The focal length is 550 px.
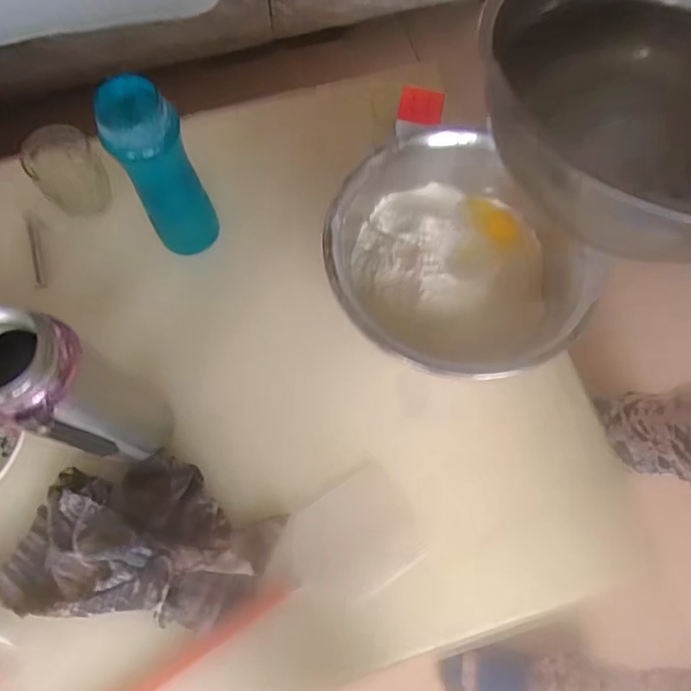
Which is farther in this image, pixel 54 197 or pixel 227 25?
pixel 227 25

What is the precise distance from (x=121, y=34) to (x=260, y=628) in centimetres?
110.0

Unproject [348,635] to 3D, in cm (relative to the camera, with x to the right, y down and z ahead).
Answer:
(0.3, 28.7, 53.9)

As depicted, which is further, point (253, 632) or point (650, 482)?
point (650, 482)

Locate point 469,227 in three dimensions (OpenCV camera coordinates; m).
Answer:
(0.146, -0.138, 0.641)

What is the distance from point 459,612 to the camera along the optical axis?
1.830ft

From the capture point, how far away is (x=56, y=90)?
115.4 cm

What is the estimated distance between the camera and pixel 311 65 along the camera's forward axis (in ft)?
4.56

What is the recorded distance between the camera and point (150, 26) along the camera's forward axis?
1073mm

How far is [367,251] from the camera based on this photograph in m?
0.62

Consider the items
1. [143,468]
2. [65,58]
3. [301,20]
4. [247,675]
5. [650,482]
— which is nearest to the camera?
[247,675]

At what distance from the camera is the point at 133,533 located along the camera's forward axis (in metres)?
0.52

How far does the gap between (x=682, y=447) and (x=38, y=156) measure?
33.50 inches

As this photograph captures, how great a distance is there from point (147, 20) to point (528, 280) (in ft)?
3.00

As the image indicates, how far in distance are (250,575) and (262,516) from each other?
0.06 m

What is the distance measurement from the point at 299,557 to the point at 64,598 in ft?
0.74

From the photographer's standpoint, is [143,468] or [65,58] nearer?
[143,468]

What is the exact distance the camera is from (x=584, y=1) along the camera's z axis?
1.175 ft

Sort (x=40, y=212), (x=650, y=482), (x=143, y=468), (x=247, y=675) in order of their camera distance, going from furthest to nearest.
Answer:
1. (x=650, y=482)
2. (x=40, y=212)
3. (x=143, y=468)
4. (x=247, y=675)

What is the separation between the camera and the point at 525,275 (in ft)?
2.07

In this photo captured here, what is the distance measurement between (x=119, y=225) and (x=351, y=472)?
1.340 feet

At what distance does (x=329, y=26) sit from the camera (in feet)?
4.17

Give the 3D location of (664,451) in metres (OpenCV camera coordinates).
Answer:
(0.455, 0.152, 0.780)
